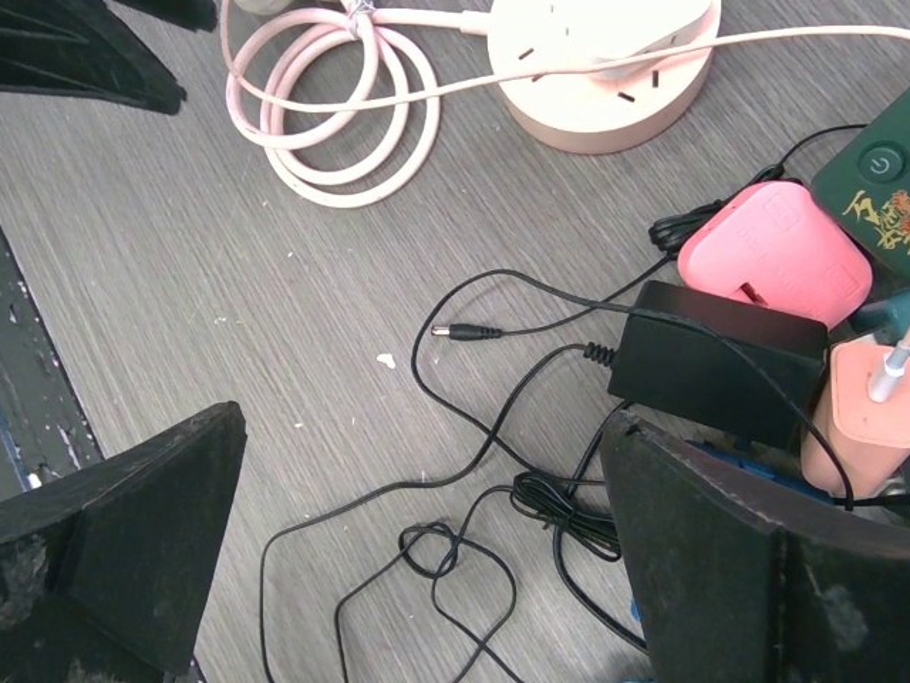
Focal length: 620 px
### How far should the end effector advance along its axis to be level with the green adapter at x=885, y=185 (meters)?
About 0.100 meters.

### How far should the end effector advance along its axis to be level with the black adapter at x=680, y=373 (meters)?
About 0.067 meters.

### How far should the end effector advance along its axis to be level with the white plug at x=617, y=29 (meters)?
About 0.172 meters.

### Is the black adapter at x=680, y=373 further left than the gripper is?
No

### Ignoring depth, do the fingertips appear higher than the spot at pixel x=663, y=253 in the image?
No.

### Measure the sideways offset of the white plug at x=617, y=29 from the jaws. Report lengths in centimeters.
My estimate is 7.8 centimeters to the right.

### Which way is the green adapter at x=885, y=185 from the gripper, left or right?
Right, I think.

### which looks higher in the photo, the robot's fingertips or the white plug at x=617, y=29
The white plug at x=617, y=29 is higher in the photo.

